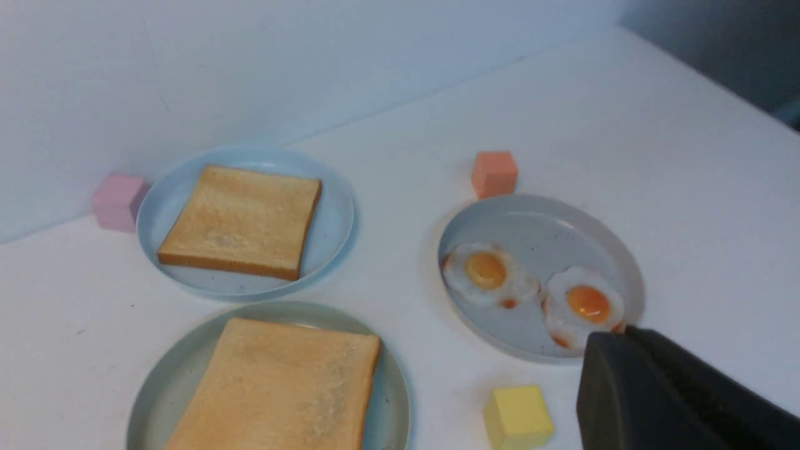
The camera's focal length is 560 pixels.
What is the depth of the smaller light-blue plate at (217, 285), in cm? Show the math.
Real size ≈ 18.8 cm
Opposite edges: (137, 224), (354, 224)
Size in the image = 354 - 137 = 217 px
Distance from the camera = focal length * real size / size in the image = 560 * 18.8 / 217 = 48.5 cm
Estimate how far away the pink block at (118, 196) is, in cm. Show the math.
Real size ≈ 5.1 cm
Opposite edges: (109, 229), (126, 174)
Size in the image = sqrt((126 - 109)^2 + (229 - 174)^2) = 58 px
Distance from the camera = focal length * real size / size in the image = 560 * 5.1 / 58 = 49.2 cm
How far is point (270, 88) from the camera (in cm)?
55.1
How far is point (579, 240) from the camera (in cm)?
55.0
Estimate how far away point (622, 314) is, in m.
0.49
